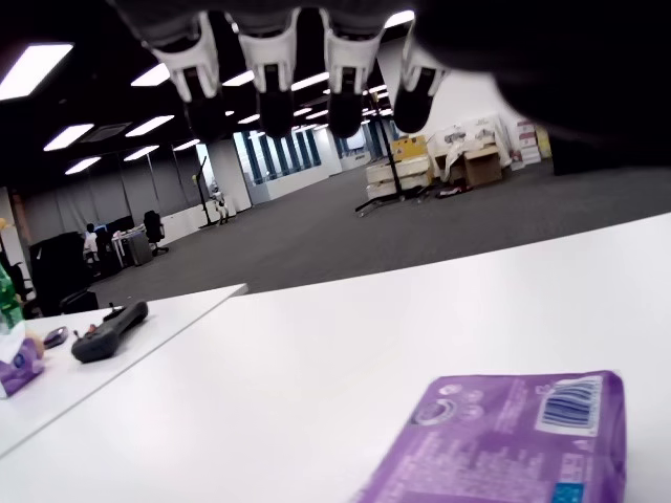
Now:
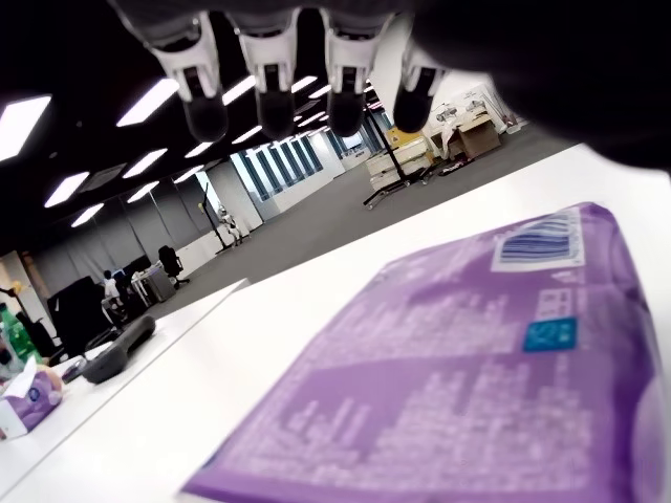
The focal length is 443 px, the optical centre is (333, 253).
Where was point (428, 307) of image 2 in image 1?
[491, 454]
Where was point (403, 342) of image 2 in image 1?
[475, 483]
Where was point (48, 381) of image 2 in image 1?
[34, 349]
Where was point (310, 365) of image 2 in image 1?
[403, 485]
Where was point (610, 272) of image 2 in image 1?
[610, 446]
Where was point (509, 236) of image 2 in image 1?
[549, 394]
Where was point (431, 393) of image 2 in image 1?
out of view
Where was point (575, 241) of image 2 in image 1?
[593, 412]
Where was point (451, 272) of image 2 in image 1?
[507, 424]
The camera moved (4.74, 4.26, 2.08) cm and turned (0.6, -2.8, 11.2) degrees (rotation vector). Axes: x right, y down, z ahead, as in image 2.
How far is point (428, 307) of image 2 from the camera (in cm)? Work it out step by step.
Same point in image 1: (491, 454)
Lens distortion: too large to triangulate
Estimated depth ~ 9.9 cm
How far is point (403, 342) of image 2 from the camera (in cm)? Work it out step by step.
Same point in image 1: (475, 483)
Lens distortion: too large to triangulate
Estimated depth ~ 8.9 cm
